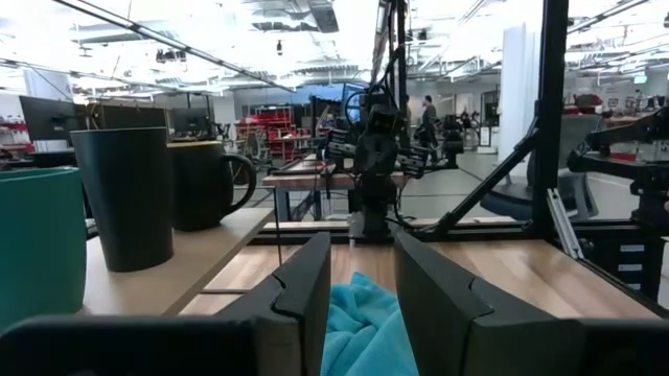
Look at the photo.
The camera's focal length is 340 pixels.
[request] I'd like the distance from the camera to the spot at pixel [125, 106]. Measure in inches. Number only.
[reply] 207.0
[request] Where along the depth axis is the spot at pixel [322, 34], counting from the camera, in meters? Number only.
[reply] 5.313
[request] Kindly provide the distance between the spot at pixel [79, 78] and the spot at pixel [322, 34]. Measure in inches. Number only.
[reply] 146.1
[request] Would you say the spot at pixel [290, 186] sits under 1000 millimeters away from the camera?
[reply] Nope
